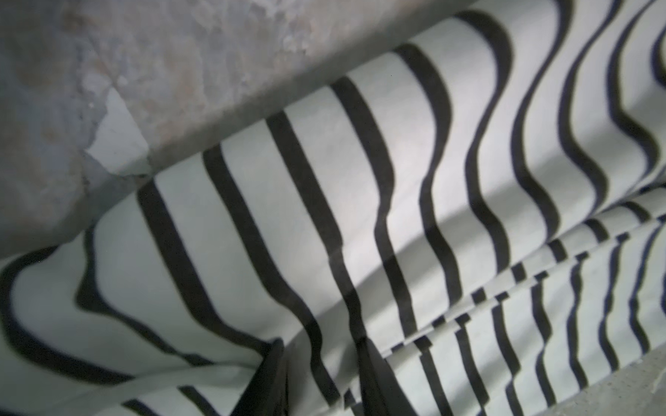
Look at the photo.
- Pixel <317, 257> is how far from the camera?
[1] 3 cm [2] 8 cm [3] 5 cm
- 2
- What's the spatial distance between pixel <117, 184> and pixel <443, 276>?
[1] 7 cm [2] 11 cm
- 2
- Please report the distance between the lens and pixel <619, 109>.
[1] 15 cm [2] 8 cm [3] 3 cm [4] 5 cm
- 2
- depth check: pixel <443, 276> vs pixel <248, 392>, which is farther
[1] pixel <248, 392> [2] pixel <443, 276>
- 2
